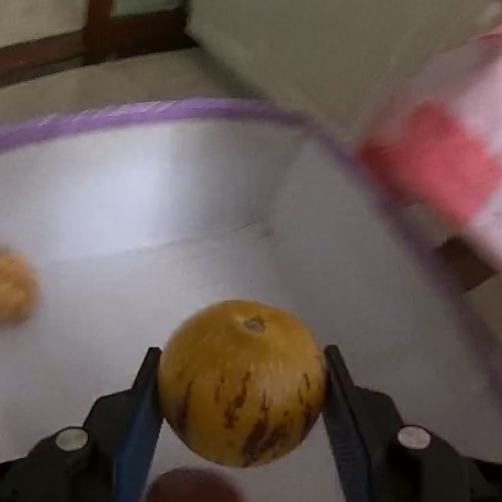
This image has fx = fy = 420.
Q: If things can only be pushed rightward in the camera's view, which of the yellow round fruit seen at (0, 293) or the round yellow brown-streaked melon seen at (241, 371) should be pushed to widen the gap between them? Return JSON.
A: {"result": "the round yellow brown-streaked melon"}
Q: If the picture were gradually cropped from its right side, which of the yellow round fruit seen at (0, 293) or the round yellow brown-streaked melon would survive longer? Return JSON.
A: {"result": "the yellow round fruit"}
Q: Which half of a mirrored copy of this photo contains the part of the white purple-rimmed fabric bin seen at (149, 213), right or left? Return JSON.
A: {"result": "right"}
Q: Does the white purple-rimmed fabric bin seen at (149, 213) appear somewhere other than left of the photo's centre? Return JSON.
A: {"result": "no"}
